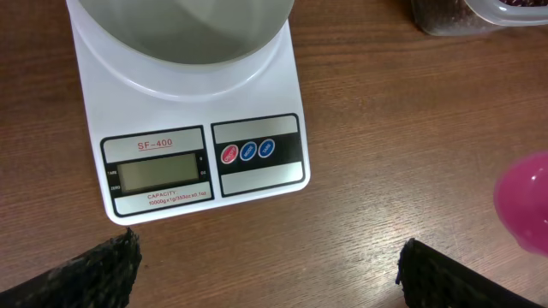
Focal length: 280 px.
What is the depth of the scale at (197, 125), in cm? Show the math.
Actual size ≈ 15.1 cm
Opposite edges: (87, 114), (297, 78)
Size in the image = √((297 − 87)² + (114 − 78)²) = 213 px
Depth = focal length × actual size / size in the image = 280 × 15.1 / 213 = 19.8 cm
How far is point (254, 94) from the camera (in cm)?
21.2
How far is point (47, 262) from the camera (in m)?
0.19
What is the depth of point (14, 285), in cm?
18.6
